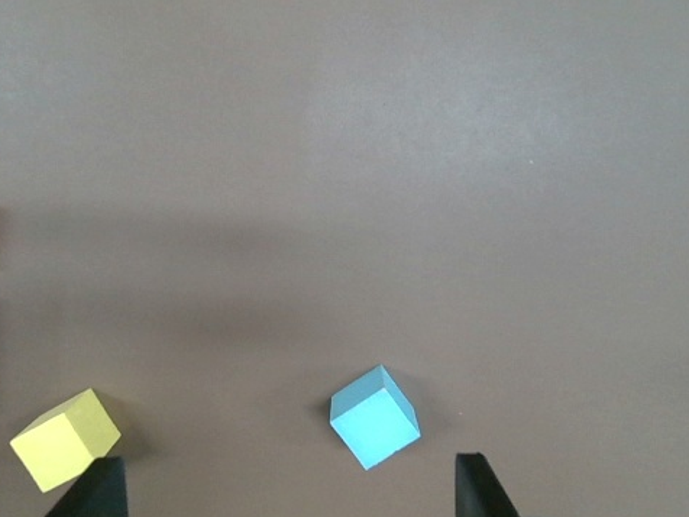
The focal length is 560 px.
the yellow cube @ (75,433) distance from fingertips - 0.433 metres
